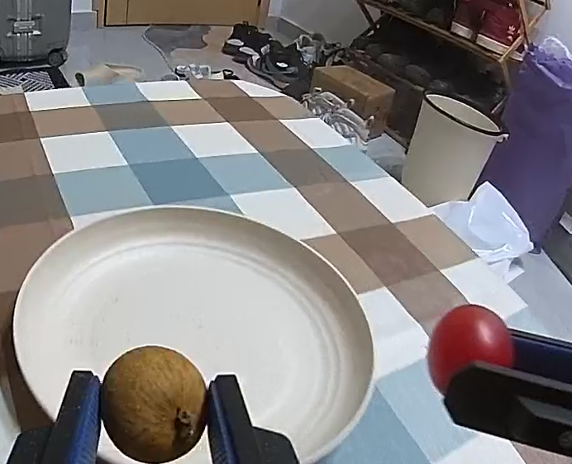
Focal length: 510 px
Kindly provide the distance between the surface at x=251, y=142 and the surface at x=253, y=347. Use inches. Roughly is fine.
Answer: Just about 11 inches.
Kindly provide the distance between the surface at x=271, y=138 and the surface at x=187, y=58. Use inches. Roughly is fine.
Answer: Just about 68 inches.
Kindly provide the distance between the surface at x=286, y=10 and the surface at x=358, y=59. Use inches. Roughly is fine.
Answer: Just about 45 inches.
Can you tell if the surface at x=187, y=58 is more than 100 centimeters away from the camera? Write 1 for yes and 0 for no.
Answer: 1
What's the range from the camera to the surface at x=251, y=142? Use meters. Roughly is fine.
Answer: It's roughly 0.54 meters from the lens.
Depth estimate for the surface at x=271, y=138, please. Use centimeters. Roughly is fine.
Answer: 56 centimeters, roughly.
